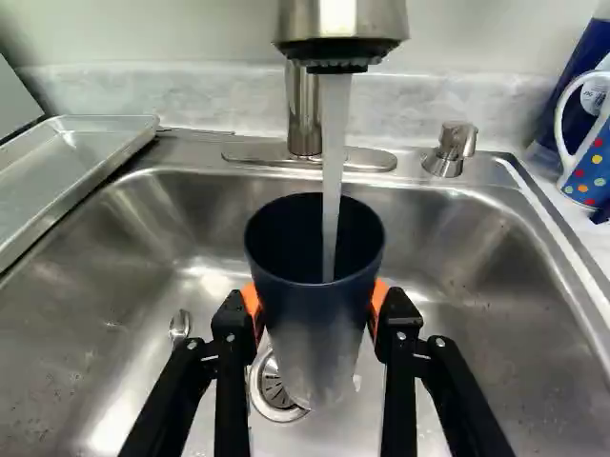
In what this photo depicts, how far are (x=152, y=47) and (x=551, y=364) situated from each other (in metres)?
0.64

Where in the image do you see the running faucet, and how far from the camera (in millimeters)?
(342,19), 65 millimeters

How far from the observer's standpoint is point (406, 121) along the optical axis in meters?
0.35

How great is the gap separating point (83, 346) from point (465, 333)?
0.51 m

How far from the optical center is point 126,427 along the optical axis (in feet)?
0.95

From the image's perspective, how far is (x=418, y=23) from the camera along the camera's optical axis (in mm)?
287

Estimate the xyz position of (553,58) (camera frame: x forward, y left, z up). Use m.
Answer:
(0.288, -0.323, 0.244)

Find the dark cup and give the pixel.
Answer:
[310,325]

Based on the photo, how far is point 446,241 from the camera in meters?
0.32

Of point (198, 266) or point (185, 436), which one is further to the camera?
point (198, 266)

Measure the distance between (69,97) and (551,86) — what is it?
77.0cm

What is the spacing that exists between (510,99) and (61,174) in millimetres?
654

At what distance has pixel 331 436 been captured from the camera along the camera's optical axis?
0.29 metres

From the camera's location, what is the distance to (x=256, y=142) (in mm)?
355

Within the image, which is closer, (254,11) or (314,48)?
(314,48)

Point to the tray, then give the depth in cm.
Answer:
[71,157], 34.9 cm

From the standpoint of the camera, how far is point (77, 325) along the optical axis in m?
0.27

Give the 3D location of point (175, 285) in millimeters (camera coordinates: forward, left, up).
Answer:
(406, 251, -85)

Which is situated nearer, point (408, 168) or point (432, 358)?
point (432, 358)

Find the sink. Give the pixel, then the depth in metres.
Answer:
(486, 224), 0.276 metres

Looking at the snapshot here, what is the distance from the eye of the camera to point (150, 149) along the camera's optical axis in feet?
1.16
